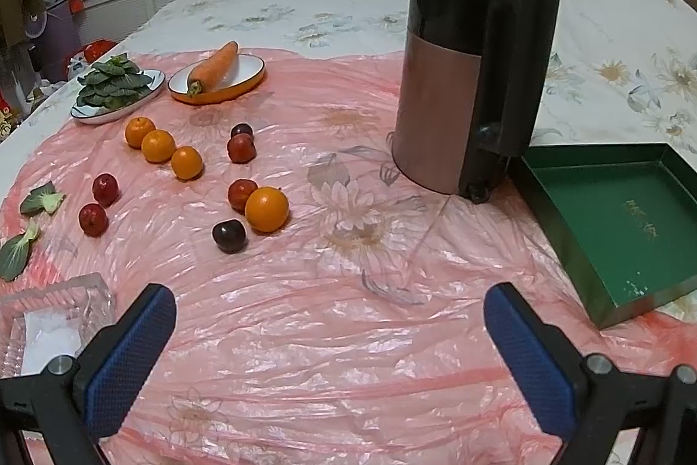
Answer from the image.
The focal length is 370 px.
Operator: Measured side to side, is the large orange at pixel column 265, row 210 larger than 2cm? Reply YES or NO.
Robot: YES
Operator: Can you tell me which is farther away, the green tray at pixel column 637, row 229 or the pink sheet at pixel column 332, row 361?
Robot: The green tray
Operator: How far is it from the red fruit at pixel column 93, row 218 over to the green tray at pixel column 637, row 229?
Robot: Around 58cm
